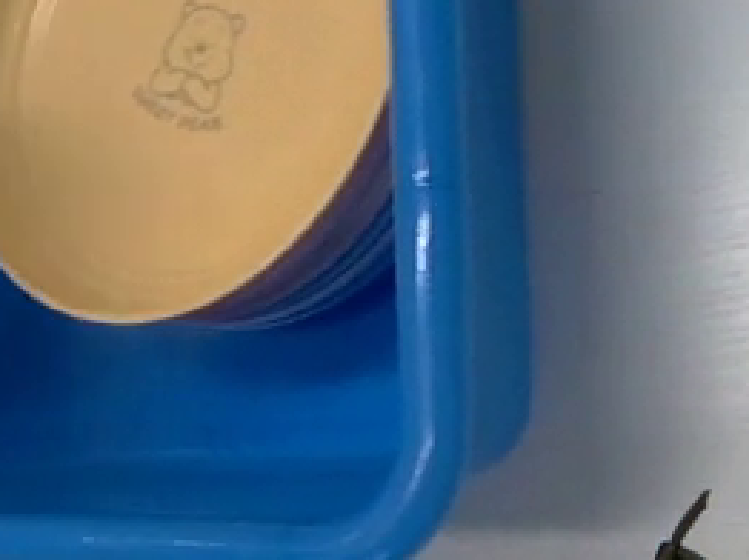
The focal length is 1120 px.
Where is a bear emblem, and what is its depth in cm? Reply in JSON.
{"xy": [201, 50], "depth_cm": 39.4}
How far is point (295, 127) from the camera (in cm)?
36.8
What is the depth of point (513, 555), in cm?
39.9
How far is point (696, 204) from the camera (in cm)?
36.6
